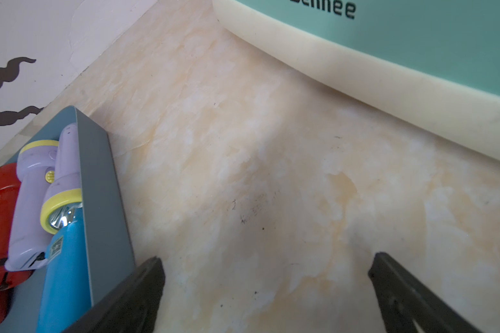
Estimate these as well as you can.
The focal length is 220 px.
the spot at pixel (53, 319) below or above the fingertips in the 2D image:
below
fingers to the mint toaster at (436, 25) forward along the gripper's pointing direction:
4 cm
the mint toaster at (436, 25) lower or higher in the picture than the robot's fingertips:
higher
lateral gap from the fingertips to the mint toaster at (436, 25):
right by 7 cm
